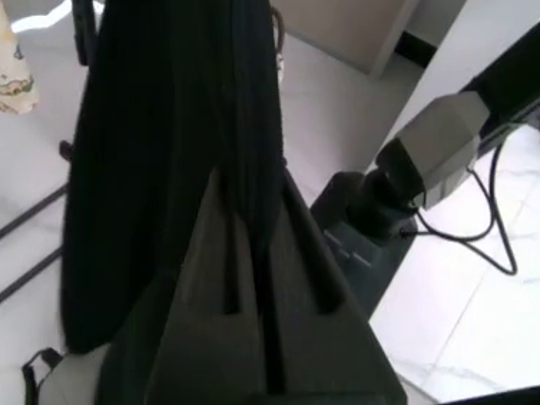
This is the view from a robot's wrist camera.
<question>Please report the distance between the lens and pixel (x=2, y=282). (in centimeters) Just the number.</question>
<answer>103.5</answer>
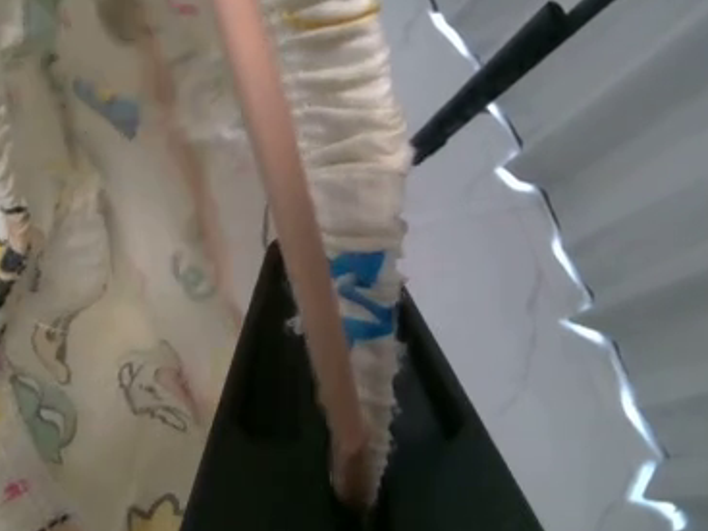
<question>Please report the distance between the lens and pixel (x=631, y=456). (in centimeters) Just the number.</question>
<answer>150.9</answer>
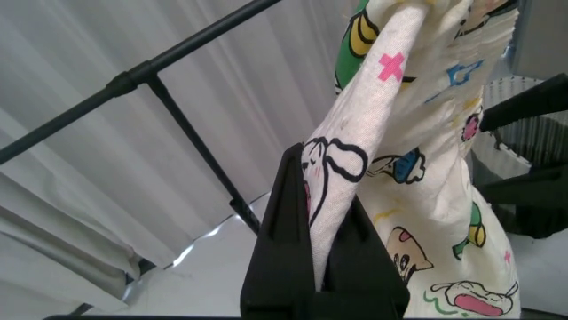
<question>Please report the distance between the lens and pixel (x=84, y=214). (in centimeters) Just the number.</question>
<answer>134.1</answer>
